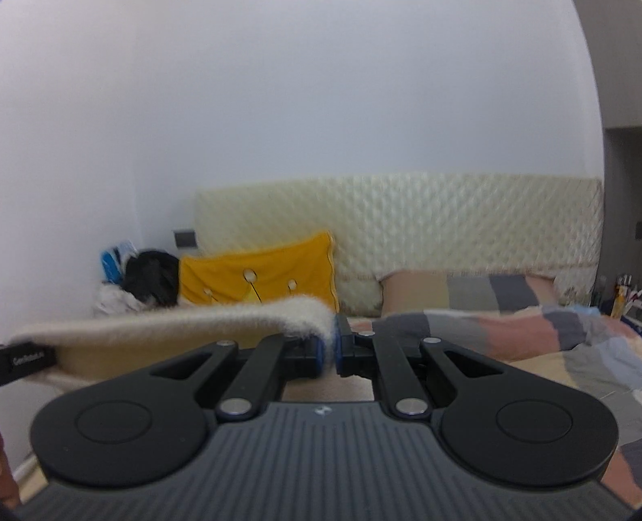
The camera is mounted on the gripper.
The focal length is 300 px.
Estimate how far from the lens the bed at (523, 334) is. Give it in inches. Number only. Answer: 24.8
Let me know the depth of the spot at pixel (219, 418). Give it in inches. Number only. Answer: 2.2
depth of the spot at pixel (299, 122)
Give it in inches. Number only. Answer: 40.4
Q: distance between the spot at pixel (189, 37) and the spot at pixel (306, 290)? Give it in inches. Number only. Answer: 49.1
Which one's nearer, the spot at pixel (189, 37) or the spot at pixel (306, 411)? Answer: spot at pixel (306, 411)
